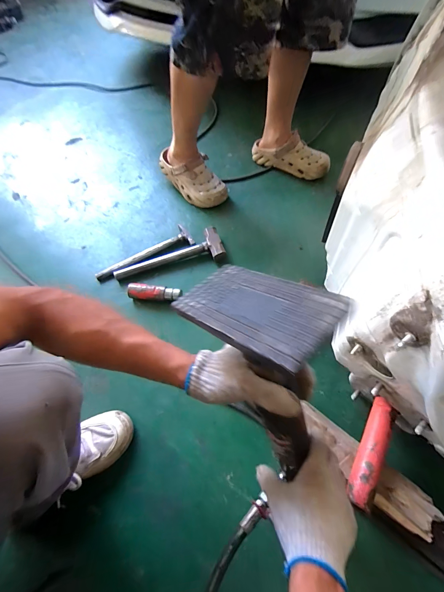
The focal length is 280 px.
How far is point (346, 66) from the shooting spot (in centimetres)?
107.2

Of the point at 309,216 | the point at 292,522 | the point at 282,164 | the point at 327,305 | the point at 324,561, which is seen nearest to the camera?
the point at 327,305

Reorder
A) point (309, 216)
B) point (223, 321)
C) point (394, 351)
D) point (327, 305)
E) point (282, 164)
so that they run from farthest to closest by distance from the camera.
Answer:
point (282, 164)
point (309, 216)
point (394, 351)
point (223, 321)
point (327, 305)

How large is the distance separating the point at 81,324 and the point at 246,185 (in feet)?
2.719

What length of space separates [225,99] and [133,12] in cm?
65.5

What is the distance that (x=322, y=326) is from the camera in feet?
0.719

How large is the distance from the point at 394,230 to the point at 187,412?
0.514 m

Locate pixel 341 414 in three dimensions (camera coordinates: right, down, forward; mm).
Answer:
(258, 255, 607)

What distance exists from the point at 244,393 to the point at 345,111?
1.243 m

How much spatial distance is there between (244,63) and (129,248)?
55.8cm

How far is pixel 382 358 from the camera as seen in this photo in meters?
0.405

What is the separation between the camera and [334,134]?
3.685 ft

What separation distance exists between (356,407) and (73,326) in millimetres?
579

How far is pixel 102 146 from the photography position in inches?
48.02

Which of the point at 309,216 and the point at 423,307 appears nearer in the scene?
the point at 423,307

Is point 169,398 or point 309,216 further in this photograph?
point 309,216

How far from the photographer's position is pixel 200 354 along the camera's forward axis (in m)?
0.344

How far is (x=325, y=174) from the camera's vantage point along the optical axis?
3.206 feet

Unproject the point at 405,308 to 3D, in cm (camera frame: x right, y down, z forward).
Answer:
(20.4, 1.4, 31.4)

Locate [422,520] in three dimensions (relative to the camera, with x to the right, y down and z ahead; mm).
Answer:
(329, 368, 463)

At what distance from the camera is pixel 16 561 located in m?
0.500

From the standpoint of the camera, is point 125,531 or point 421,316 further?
point 125,531

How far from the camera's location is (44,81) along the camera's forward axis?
5.641ft
